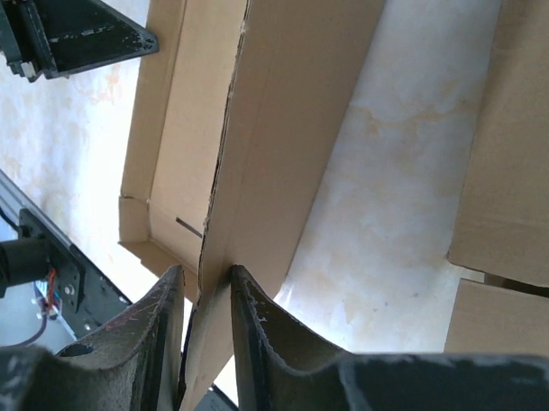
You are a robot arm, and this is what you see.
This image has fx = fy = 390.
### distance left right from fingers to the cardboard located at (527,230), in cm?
Right: 12.4 cm.

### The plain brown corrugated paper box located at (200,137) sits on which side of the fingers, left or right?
Left.

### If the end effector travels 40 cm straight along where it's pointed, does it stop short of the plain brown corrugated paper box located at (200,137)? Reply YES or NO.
NO.

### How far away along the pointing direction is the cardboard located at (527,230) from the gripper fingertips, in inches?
0.5 in.

